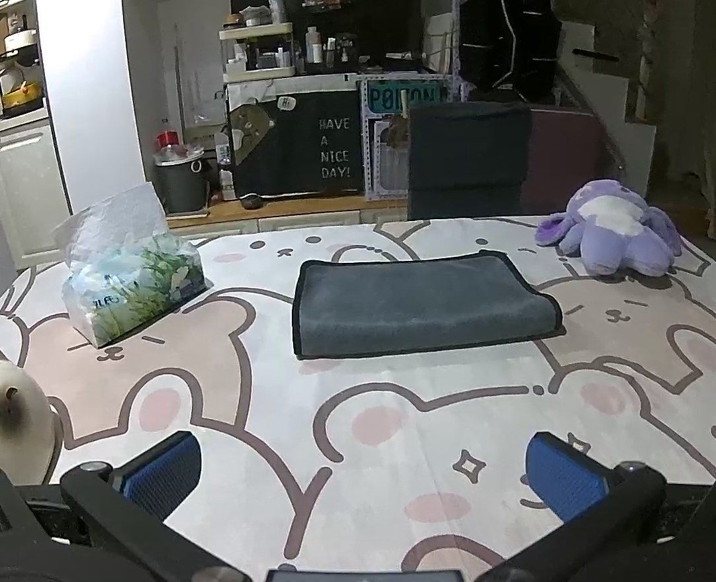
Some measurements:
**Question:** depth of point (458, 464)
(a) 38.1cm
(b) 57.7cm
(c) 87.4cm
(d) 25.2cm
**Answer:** a

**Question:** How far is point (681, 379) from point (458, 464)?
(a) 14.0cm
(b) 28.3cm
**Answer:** b

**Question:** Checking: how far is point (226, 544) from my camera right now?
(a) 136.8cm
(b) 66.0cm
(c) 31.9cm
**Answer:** c

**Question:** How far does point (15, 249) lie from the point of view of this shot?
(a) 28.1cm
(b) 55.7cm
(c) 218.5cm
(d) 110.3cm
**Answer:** c

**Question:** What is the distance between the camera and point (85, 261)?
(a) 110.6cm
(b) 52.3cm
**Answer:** b

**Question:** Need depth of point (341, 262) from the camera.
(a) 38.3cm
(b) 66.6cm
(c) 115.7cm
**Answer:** b

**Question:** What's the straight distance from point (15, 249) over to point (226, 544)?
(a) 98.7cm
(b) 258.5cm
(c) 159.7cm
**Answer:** b

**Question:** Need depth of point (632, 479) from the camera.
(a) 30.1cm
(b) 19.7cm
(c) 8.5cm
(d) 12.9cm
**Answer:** c

